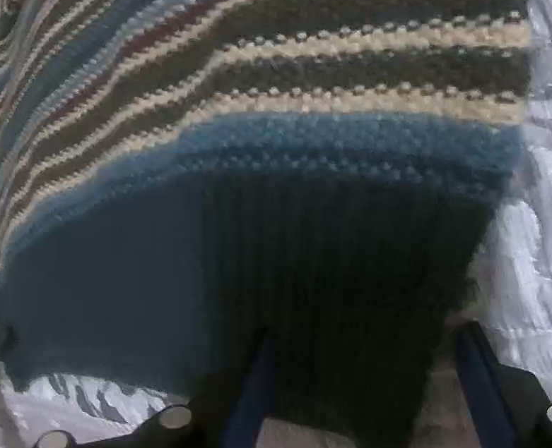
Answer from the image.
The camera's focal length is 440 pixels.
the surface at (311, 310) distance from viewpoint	13 cm
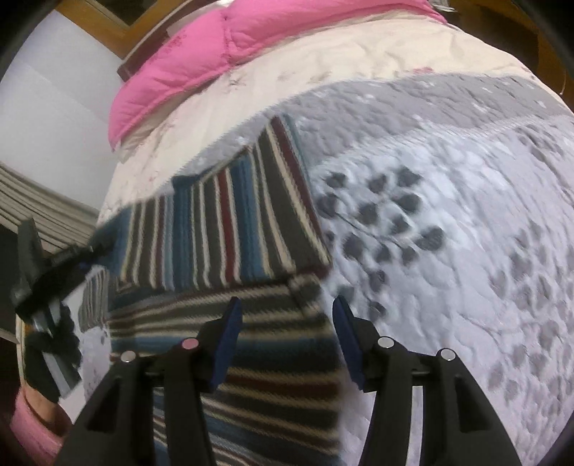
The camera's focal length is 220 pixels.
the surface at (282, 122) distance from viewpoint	25 cm
